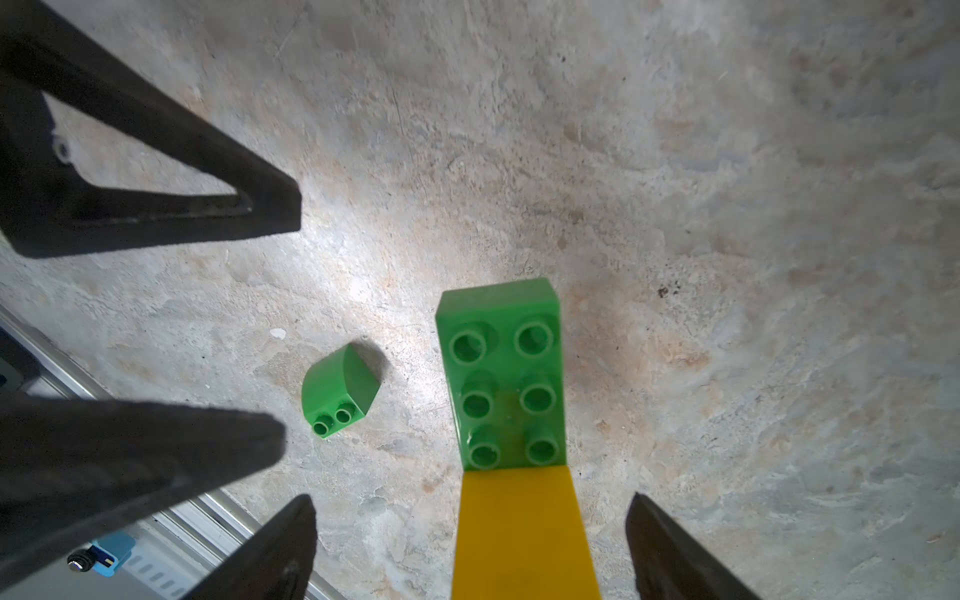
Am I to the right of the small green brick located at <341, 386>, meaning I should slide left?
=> Yes
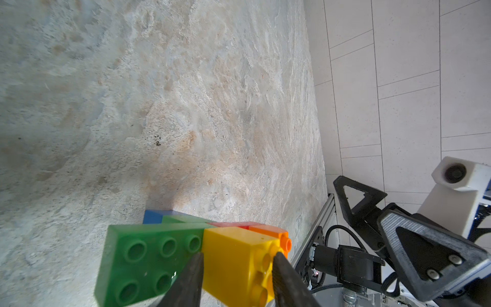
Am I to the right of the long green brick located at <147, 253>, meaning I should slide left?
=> Yes
